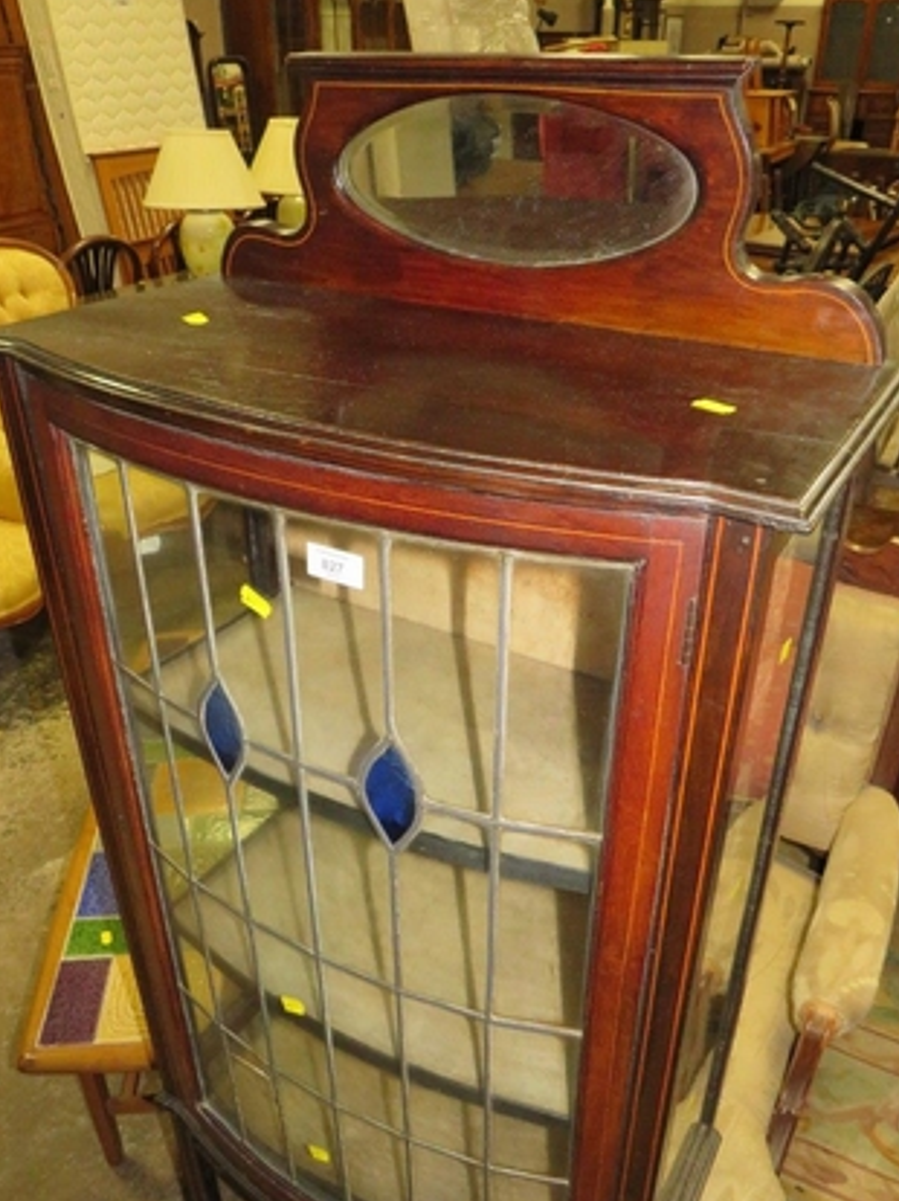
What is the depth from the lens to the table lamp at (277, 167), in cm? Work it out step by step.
Edge pixels: (273, 117), (283, 231)
Actual span parallel to the image plane ≈ 34.1 cm
Span in pixels = √((283 - 273)² + (231 - 117)²) = 114 px
Focal length ≈ 1010 px
Depth = focal length · actual span / span in pixels = 1010 · 34.1 / 114 = 302.1 cm
